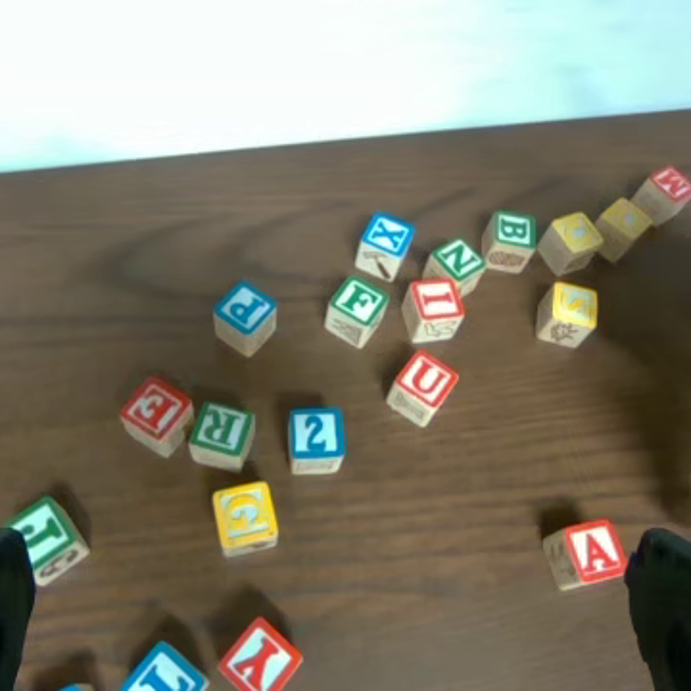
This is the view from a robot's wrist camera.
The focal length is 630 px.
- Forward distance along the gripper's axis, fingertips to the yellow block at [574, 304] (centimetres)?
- approx. 31.4 centimetres
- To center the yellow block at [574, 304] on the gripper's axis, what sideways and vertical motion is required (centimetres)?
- right by 16.6 centimetres / down by 8.5 centimetres
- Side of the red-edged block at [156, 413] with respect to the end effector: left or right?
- left
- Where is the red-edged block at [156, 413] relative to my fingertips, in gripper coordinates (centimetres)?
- left by 9.5 centimetres / down by 11.6 centimetres / forward by 22.7 centimetres
